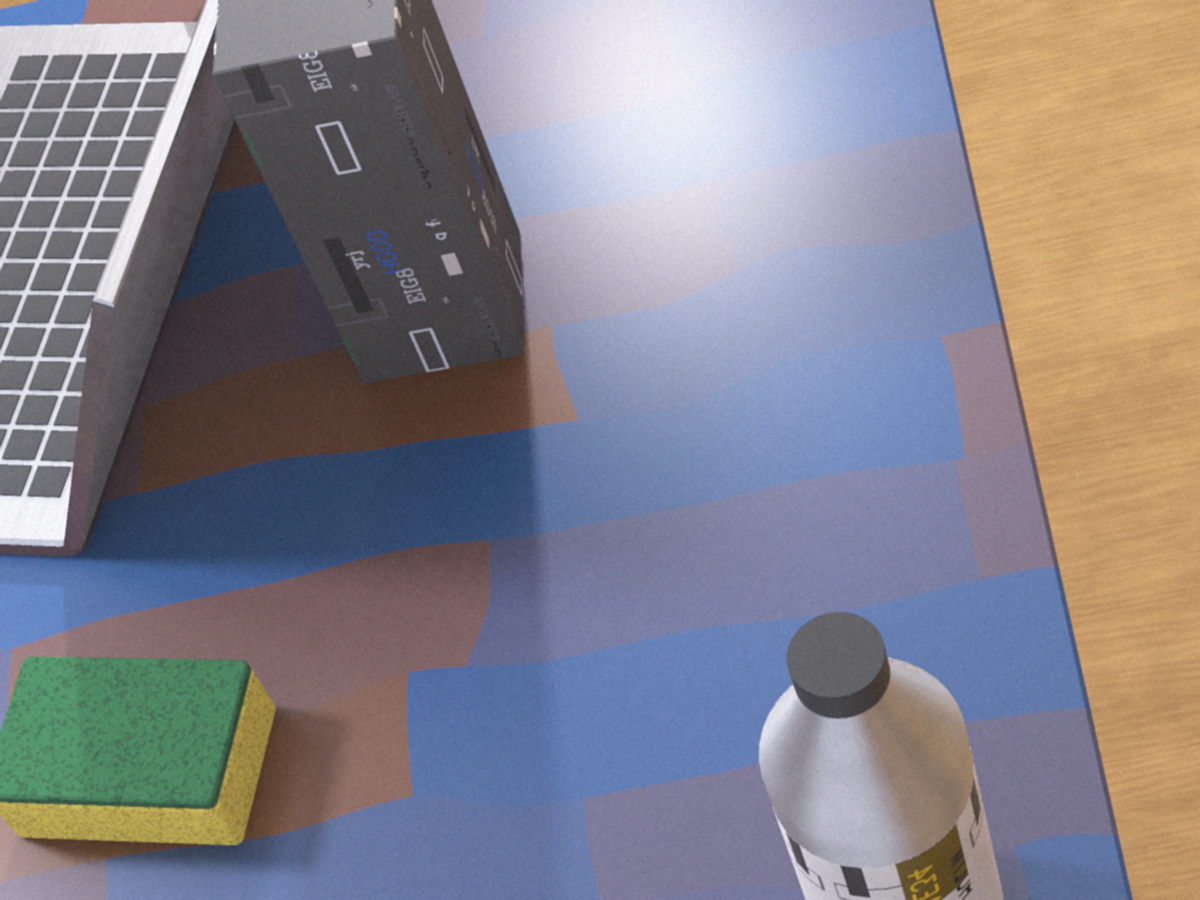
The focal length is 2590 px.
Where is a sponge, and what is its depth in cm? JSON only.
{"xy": [133, 749], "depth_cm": 100.6}
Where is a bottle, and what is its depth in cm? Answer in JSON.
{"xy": [873, 774], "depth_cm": 79.8}
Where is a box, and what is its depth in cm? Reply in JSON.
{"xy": [378, 176], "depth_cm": 103.1}
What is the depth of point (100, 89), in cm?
126.9
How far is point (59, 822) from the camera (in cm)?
101.9
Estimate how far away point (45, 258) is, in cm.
121.0
